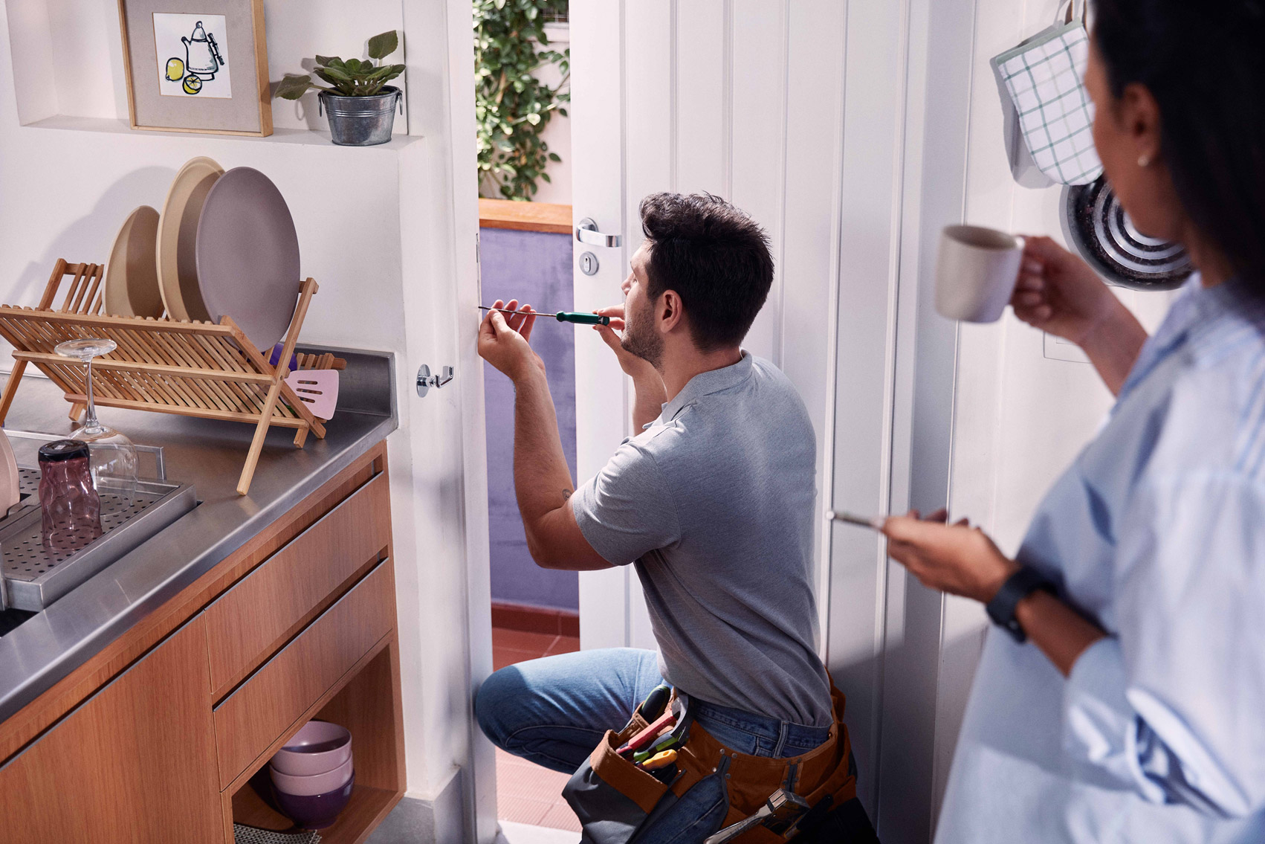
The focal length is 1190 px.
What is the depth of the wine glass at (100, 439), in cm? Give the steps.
Endpoints: (83, 338), (113, 493)
Physical size ≈ 21.9 cm
Size in pixels = √((113 - 83)² + (493 - 338)²) = 158 px
Distance = focal length · physical size / size in pixels = 1190 · 21.9 / 158 = 164.9 cm
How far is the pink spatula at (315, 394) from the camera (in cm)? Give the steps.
Endpoints: (285, 381), (338, 381)
Physical size ≈ 8.6 cm
Size in pixels = 338 - 285 = 53 px
Distance = focal length · physical size / size in pixels = 1190 · 8.6 / 53 = 193.1 cm
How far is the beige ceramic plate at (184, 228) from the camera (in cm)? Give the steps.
Endpoints: (194, 157), (179, 320)
Physical size ≈ 23.8 cm
Size in pixels = √((194 - 179)² + (320 - 157)²) = 164 px
Distance = focal length · physical size / size in pixels = 1190 · 23.8 / 164 = 172.7 cm
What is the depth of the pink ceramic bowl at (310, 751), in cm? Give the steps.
Endpoints: (273, 756), (350, 755)
Physical size ≈ 13.4 cm
Size in pixels = √((350 - 273)² + (756 - 755)²) = 77 px
Distance = focal length · physical size / size in pixels = 1190 · 13.4 / 77 = 207.1 cm
